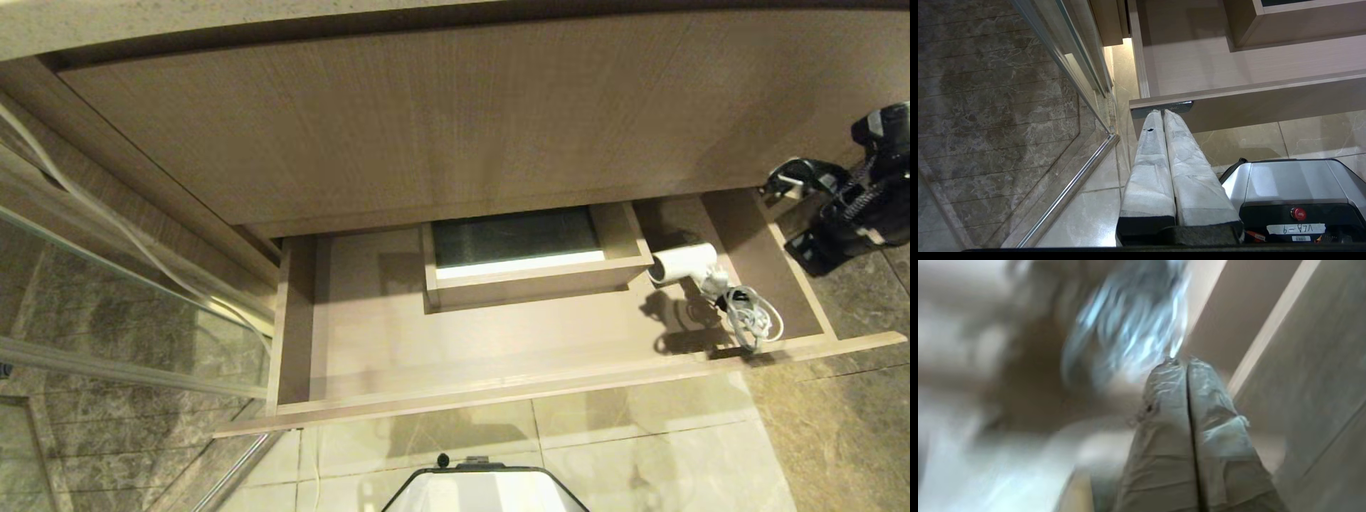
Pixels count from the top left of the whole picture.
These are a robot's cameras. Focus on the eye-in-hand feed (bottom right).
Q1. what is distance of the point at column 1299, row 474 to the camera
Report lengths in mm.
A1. 352 mm

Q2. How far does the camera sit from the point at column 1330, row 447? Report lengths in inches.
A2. 12.9 in

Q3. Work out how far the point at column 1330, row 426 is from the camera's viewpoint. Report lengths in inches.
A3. 13.0 in

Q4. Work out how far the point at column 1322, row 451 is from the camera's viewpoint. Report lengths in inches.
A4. 13.1 in

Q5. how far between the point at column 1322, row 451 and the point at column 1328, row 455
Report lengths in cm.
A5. 0.7 cm

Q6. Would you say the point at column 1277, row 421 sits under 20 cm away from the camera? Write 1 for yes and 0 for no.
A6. 0

